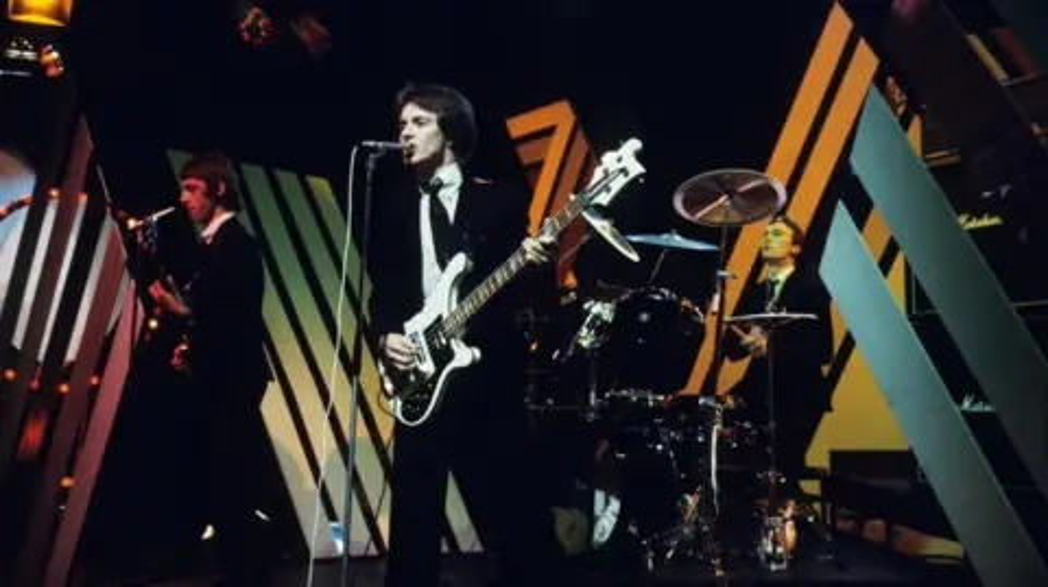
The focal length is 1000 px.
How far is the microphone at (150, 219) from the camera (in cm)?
410.0
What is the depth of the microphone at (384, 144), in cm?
311.3
